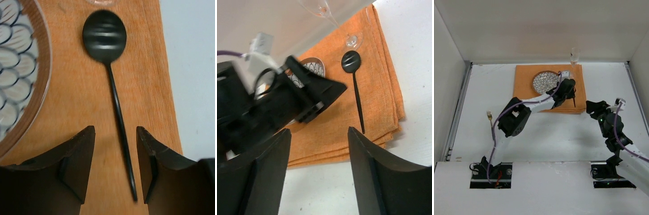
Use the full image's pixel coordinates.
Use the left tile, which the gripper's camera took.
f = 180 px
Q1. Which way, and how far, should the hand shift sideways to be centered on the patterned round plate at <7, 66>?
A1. left 3.8 in

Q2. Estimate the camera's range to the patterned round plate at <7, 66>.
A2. 6.0 in

